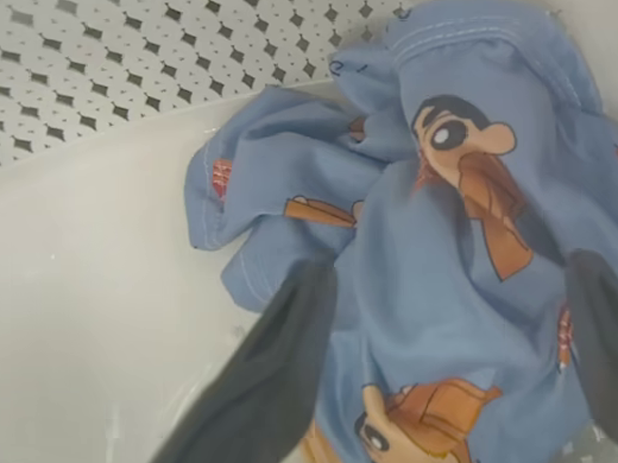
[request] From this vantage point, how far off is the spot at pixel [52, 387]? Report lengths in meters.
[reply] I'd say 0.266 m.
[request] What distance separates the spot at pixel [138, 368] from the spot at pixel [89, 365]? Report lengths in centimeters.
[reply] Somewhere around 1.9 cm.
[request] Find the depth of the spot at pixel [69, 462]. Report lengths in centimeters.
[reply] I'd say 26.1 cm.
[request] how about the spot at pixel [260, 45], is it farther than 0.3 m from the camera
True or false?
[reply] False.
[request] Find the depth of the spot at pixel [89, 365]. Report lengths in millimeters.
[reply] It's 265 mm away.
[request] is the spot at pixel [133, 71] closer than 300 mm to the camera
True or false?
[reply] True.
